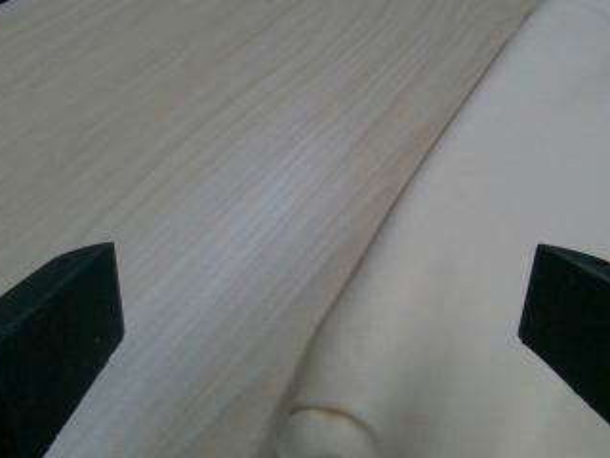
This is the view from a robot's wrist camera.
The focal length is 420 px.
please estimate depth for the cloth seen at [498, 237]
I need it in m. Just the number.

0.195

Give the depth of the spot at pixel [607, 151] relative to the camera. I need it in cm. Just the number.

23.0

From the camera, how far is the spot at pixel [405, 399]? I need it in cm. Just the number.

15.3

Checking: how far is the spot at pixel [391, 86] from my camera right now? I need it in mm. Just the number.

259

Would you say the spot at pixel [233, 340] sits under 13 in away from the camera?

Yes

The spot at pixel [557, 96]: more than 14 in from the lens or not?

No

